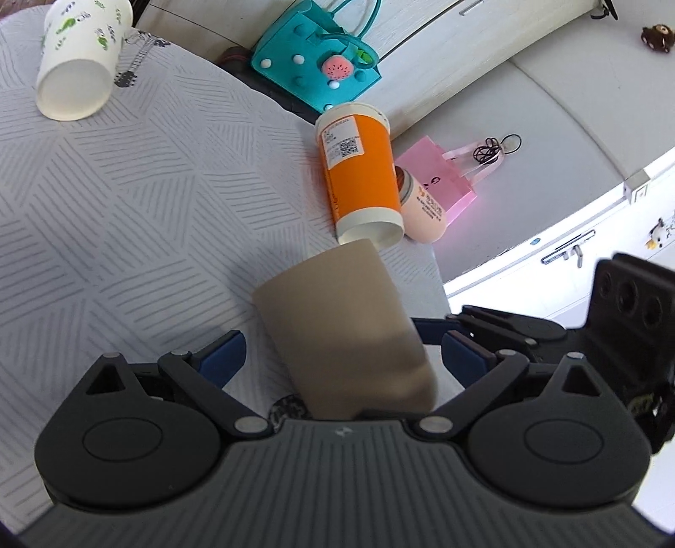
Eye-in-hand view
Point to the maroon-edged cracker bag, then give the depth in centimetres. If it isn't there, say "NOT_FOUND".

NOT_FOUND

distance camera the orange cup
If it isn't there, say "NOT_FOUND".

25.8 cm

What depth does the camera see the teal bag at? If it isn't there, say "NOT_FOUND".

61.9 cm

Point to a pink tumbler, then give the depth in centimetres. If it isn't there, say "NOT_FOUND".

[422, 207], 35.0 cm

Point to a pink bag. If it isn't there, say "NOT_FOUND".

[439, 173]

